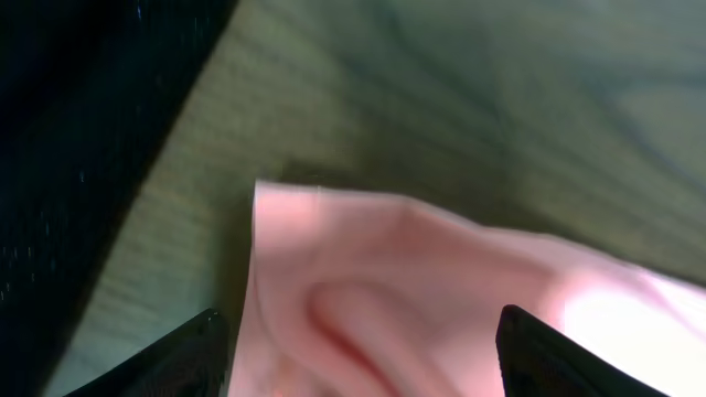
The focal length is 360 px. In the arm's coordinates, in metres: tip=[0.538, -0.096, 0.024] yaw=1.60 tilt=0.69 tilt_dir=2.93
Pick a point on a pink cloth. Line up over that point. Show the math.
Pink cloth: pixel (386, 280)
Where the gripper would land: (337, 314)
Error right in the picture: about 0.017 m
Error up in the picture: about 0.011 m
Picture right, in the arm's axes = (cos(yaw), sin(yaw)) = (cos(1.60), sin(1.60)) = (-0.029, 1.000)
Picture up, in the arm's axes = (-sin(yaw), cos(yaw)) = (-1.000, -0.029)
Move = error right * picture right + error up * picture up = 0.017 * (-0.029, 1.000) + 0.011 * (-1.000, -0.029) = (-0.011, 0.017) m
Goal = tip + move = (0.538, -0.096) + (-0.011, 0.017) = (0.527, -0.079) m
Distance to move = sqrt((-0.011)^2 + 0.017^2) = 0.02025 m
Lined up already (within 0.02 m)? 0.02025 >= 0.02, so no
